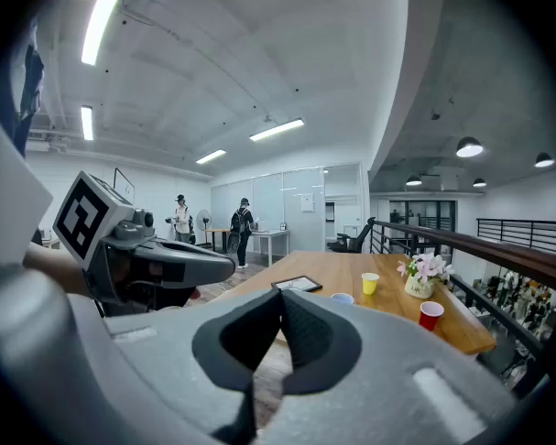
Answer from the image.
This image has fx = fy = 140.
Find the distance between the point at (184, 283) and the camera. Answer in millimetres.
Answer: 114
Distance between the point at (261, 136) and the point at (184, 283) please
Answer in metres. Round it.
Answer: 3.44
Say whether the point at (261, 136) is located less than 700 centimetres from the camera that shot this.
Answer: Yes.
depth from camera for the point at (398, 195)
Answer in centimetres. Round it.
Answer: 459
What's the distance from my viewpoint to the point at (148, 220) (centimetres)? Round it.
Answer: 13
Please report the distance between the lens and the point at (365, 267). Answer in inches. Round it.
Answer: 31
